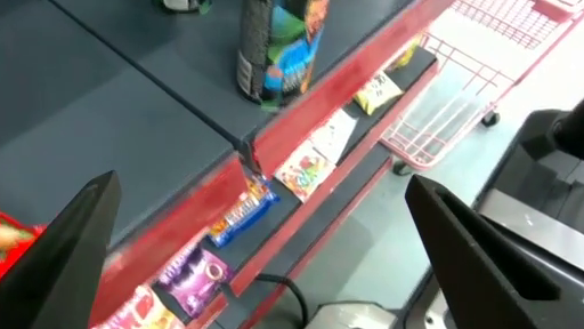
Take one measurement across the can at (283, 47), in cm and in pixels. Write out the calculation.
Physical span ≈ 6.3 cm
Endpoints: (240, 44), (316, 50)
Apparent span = √((316 − 240)² + (50 − 44)²) = 76 px
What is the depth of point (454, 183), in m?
1.47
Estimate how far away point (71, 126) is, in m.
0.32
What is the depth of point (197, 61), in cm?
36.7
